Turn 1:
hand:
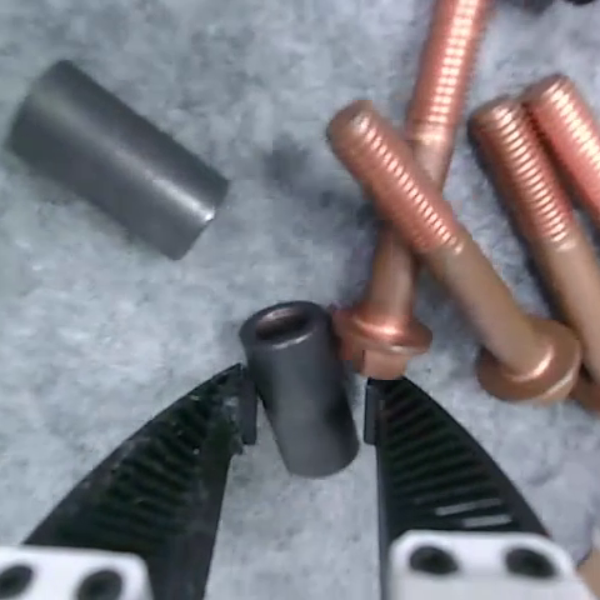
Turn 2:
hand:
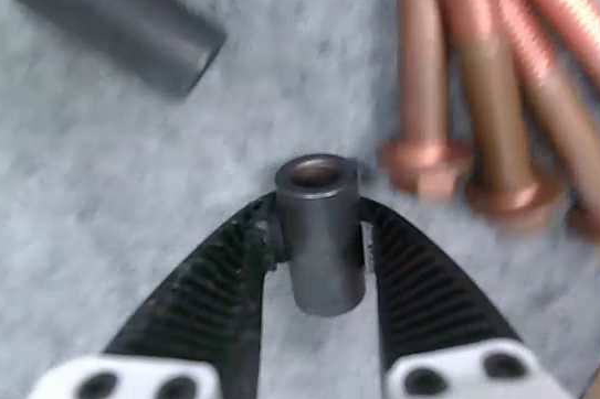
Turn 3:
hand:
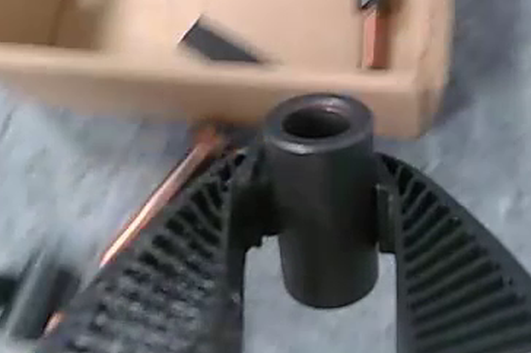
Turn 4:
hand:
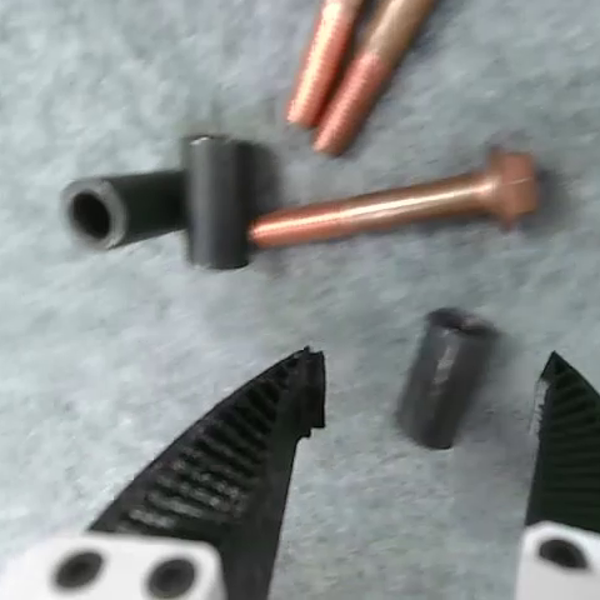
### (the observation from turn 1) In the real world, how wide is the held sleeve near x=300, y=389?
about 0.021 m

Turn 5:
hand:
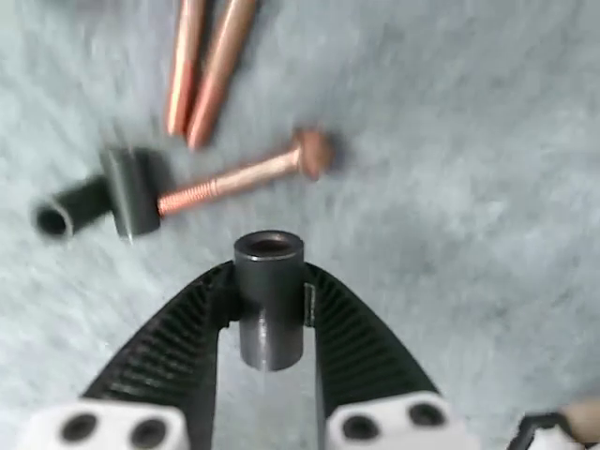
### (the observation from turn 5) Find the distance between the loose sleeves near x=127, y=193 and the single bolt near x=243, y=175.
about 0.044 m

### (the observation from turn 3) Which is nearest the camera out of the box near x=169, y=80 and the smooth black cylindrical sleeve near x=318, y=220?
the smooth black cylindrical sleeve

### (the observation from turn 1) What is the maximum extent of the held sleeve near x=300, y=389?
about 0.043 m

